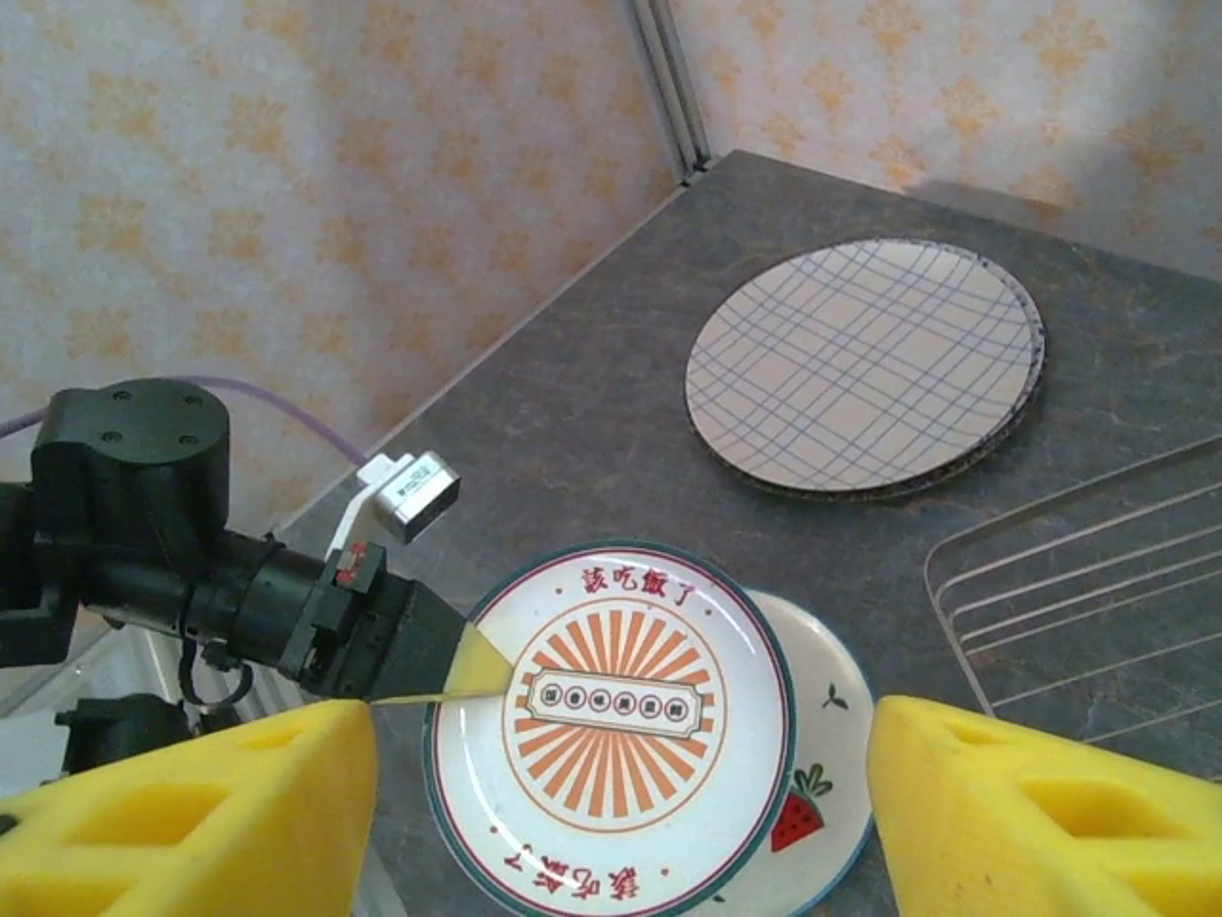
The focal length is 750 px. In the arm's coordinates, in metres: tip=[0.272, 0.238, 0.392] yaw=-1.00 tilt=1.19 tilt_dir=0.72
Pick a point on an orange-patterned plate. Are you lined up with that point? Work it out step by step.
Orange-patterned plate: at (613, 788)
Spot straight below the gripper: below the image
Offset right in the image: about -0.094 m
Offset up in the image: about 0.075 m
Image right, in the arm's axes = (cos(yaw), sin(yaw)) = (cos(-1.00), sin(-1.00)) = (0.540, -0.841)
Image up, in the arm's axes = (-sin(yaw), cos(yaw)) = (0.841, 0.540)
Move = offset right * image right + offset up * image up = -0.094 * (0.540, -0.841) + 0.075 * (0.841, 0.540) = (0.012, 0.120) m
Goal = tip + move = (0.272, 0.238) + (0.012, 0.120) = (0.284, 0.358) m
Length of the move = sqrt(0.012^2 + 0.120^2) = 0.121 m
Lined up (within 0.02 m)? 0.121 >= 0.02, so no
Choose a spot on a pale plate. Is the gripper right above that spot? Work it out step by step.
Pale plate: at (787, 879)
Spot straight below the gripper: below the image
Offset right in the image: about -0.034 m
Offset up in the image: about 0.050 m
Image right, in the arm's axes = (cos(yaw), sin(yaw)) = (cos(-1.00), sin(-1.00)) = (0.540, -0.841)
Image up, in the arm's axes = (-sin(yaw), cos(yaw)) = (0.841, 0.540)
Move = offset right * image right + offset up * image up = -0.034 * (0.540, -0.841) + 0.050 * (0.841, 0.540) = (0.024, 0.056) m
Goal = tip + move = (0.272, 0.238) + (0.024, 0.056) = (0.296, 0.294) m
Length of the move = sqrt(0.024^2 + 0.056^2) = 0.061 m
Lined up (within 0.02 m)? 0.061 >= 0.02, so no
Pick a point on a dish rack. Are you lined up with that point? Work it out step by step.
Dish rack: at (1075, 602)
Spot straight below the gripper: below the image
Offset right in the image: about 0.154 m
Offset up in the image: about 0.186 m
Image right, in the arm's axes = (cos(yaw), sin(yaw)) = (cos(-1.00), sin(-1.00)) = (0.540, -0.841)
Image up, in the arm's axes = (-sin(yaw), cos(yaw)) = (0.841, 0.540)
Move = offset right * image right + offset up * image up = 0.154 * (0.540, -0.841) + 0.186 * (0.841, 0.540) = (0.240, -0.029) m
Goal = tip + move = (0.272, 0.238) + (0.240, -0.029) = (0.512, 0.209) m
Length of the move = sqrt(0.240^2 + (-0.029)^2) = 0.242 m
Lined up (within 0.02 m)? 0.242 >= 0.02, so no
